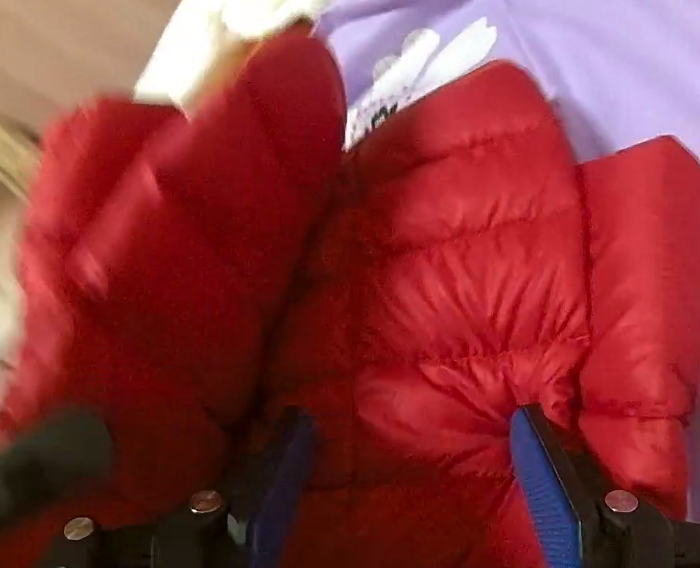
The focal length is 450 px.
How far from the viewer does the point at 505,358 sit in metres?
0.114

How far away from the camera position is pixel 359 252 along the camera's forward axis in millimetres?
150

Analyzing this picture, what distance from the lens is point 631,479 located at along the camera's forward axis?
7.5cm

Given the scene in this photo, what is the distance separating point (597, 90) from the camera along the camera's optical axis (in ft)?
0.526

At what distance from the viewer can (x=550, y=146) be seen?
0.126 m

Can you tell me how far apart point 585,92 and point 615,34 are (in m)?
0.042

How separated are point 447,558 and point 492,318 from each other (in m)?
0.065

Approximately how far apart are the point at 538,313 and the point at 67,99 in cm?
177.3

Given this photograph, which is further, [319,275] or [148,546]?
[319,275]

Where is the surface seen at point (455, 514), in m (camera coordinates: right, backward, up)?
(0.026, -0.104, -0.060)

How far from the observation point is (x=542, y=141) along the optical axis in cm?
12.8

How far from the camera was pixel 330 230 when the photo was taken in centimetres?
16.1

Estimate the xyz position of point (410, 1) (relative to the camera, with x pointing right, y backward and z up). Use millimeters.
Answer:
(44, -333, 244)

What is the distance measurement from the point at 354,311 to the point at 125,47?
4.902ft

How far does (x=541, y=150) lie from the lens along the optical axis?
0.126 meters

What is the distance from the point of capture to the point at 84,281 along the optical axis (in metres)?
0.105

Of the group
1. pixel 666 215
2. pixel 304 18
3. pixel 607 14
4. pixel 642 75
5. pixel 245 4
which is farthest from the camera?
pixel 245 4

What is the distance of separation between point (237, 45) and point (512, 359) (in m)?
0.509

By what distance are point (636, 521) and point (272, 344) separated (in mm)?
123

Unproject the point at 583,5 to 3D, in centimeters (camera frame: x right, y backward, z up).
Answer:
(12.6, -19.6, 16.2)

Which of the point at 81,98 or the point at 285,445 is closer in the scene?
the point at 285,445

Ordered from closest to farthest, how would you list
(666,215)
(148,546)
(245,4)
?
(148,546) → (666,215) → (245,4)

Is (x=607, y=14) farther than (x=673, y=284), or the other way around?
(x=607, y=14)
